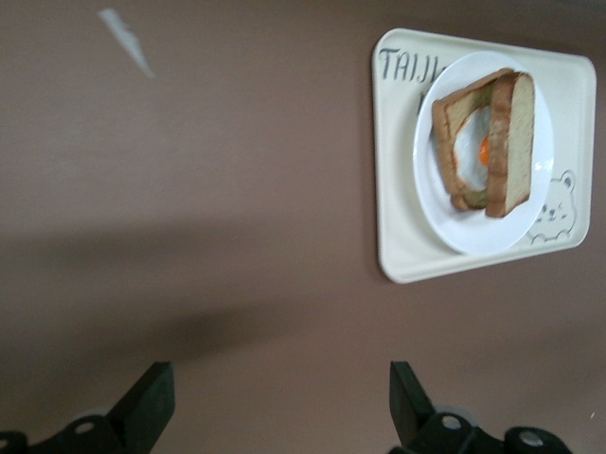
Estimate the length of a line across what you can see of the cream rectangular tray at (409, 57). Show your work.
True span ≈ 26.8 cm
Edge pixels: (483, 42), (490, 264)
Apparent span = √((490 − 483)² + (264 − 42)²) = 222 px
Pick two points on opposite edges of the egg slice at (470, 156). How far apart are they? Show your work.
True span ≈ 7.7 cm
Edge pixels: (469, 185), (472, 111)
Apparent span = √((472 − 469)² + (185 − 111)²) = 74 px
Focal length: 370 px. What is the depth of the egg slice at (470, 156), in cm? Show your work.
Depth = focal length × true span ÷ apparent span = 370 × 7.7 ÷ 74 = 38.5 cm
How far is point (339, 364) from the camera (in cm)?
38.7
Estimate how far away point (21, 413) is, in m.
0.27
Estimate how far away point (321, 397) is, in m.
0.38
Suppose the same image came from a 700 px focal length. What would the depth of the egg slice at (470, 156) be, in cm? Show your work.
Depth = focal length × true span ÷ apparent span = 700 × 7.7 ÷ 74 = 72.8 cm
